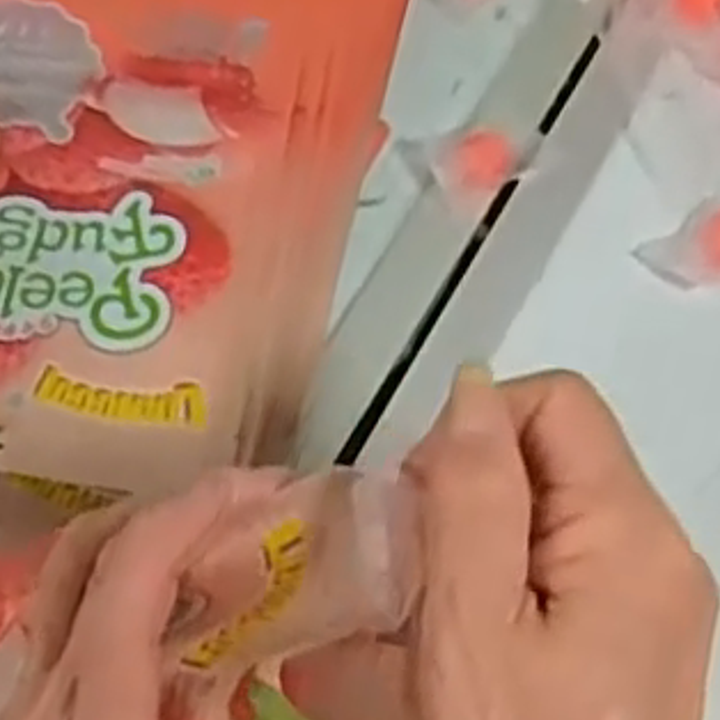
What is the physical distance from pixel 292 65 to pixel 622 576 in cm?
31.2

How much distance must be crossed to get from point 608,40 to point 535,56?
32mm

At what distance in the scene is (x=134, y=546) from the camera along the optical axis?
0.267 meters

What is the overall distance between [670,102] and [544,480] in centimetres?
31.8

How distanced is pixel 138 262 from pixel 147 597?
205 millimetres

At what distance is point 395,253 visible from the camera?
1.676 feet

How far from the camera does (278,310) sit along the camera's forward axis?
44.8 cm

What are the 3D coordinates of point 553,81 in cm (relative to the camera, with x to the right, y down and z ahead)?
(7.9, -11.5, 55.5)

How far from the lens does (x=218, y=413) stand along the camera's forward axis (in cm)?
43.1

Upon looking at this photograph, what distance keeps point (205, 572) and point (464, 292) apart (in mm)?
203

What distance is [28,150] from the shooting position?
47.4 cm

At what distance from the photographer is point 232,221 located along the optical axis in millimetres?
460

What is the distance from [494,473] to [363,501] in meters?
0.034

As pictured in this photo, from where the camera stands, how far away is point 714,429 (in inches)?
18.87

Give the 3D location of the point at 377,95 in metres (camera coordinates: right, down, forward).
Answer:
(0.006, -0.107, 0.538)

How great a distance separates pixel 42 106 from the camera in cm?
48.8

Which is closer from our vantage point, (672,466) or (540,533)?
(540,533)

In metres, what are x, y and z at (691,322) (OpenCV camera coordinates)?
(0.122, -0.014, 0.500)

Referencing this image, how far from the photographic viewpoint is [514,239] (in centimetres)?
51.7
